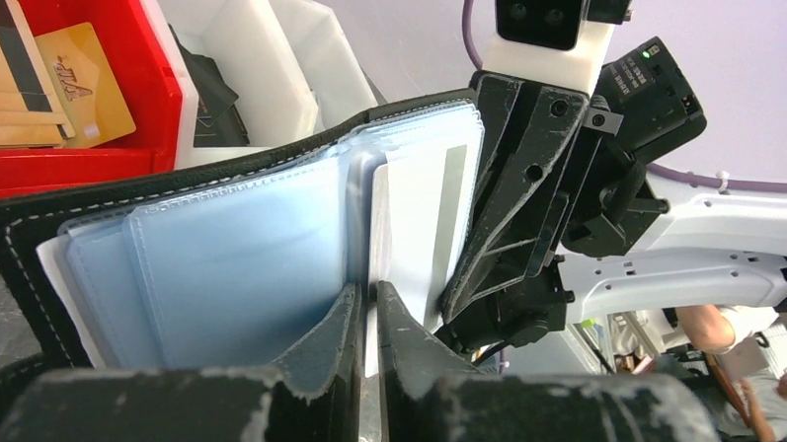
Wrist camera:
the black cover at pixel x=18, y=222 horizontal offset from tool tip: 3.1 inches to the left
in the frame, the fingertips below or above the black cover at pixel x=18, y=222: below
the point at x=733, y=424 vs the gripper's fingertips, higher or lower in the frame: lower
